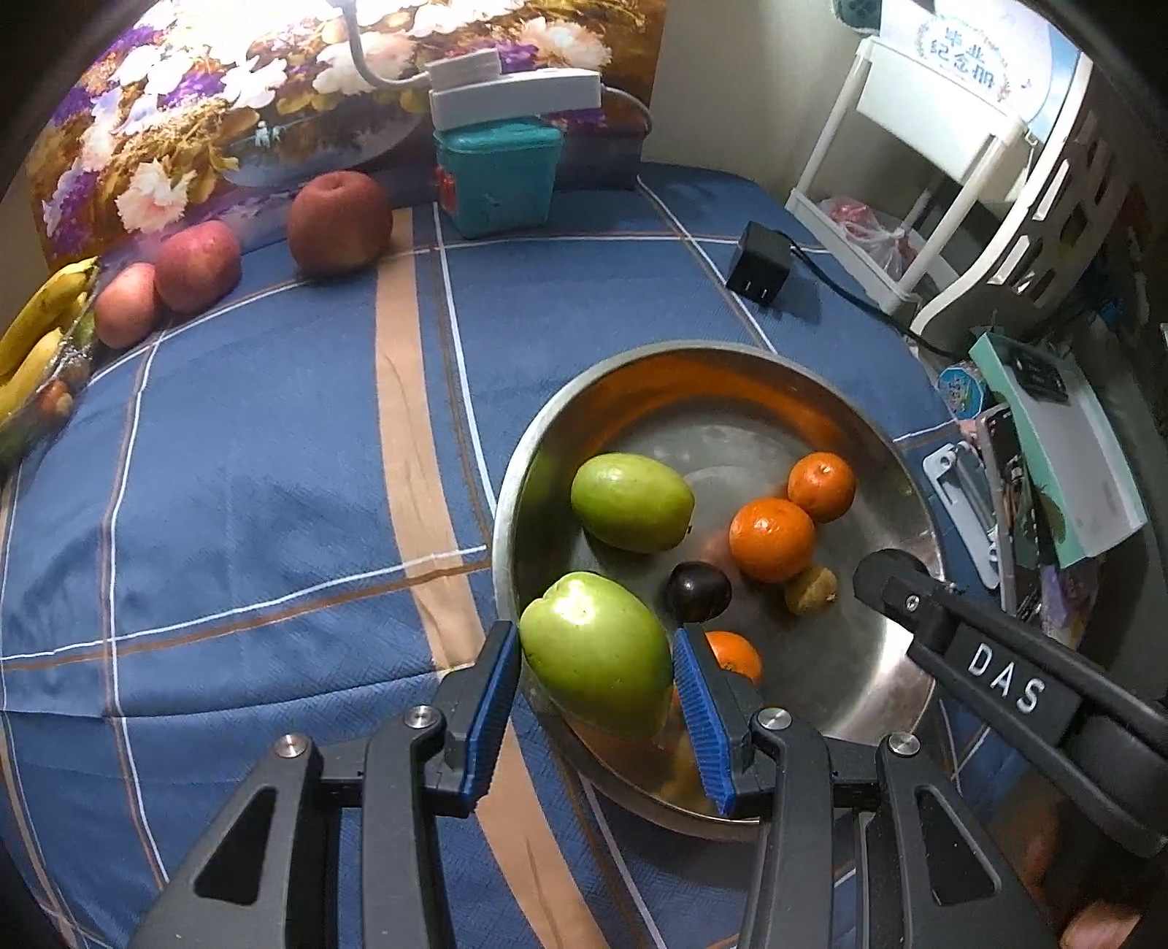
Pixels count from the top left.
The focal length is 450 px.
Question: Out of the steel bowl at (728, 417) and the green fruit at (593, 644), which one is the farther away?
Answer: the steel bowl

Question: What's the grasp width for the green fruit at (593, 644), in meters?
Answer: about 0.035 m

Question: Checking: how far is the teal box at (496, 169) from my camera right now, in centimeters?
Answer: about 22.8 cm

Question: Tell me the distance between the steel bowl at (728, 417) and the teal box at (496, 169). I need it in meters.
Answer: about 0.223 m

